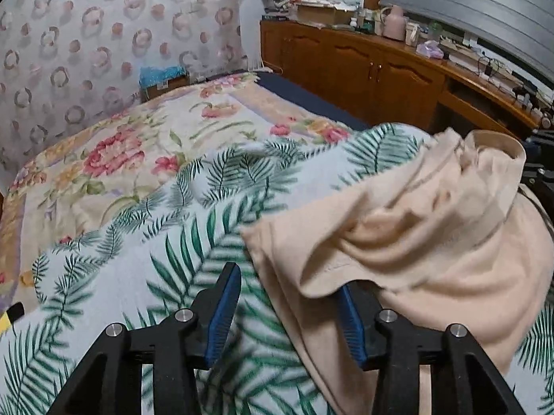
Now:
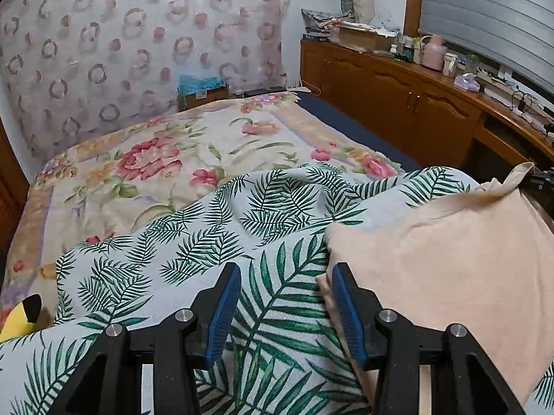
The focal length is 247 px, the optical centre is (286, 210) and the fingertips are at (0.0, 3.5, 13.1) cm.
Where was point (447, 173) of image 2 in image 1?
[397, 128]
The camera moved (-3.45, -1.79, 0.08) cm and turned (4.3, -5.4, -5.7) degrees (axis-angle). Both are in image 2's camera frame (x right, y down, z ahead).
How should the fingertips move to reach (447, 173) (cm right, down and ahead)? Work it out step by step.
Same point in image 1: (397, 128)
Lens distortion: too large to triangulate
Depth ~ 27.2 cm
Right of the camera ~ 21.3 cm
Down from the camera ~ -4.9 cm
Offset = (right, down, depth) - fingertips = (21.3, -4.9, 27.2) - (0.0, 3.5, 13.1) = (21.3, -8.4, 14.1) cm
Between the fingers? no
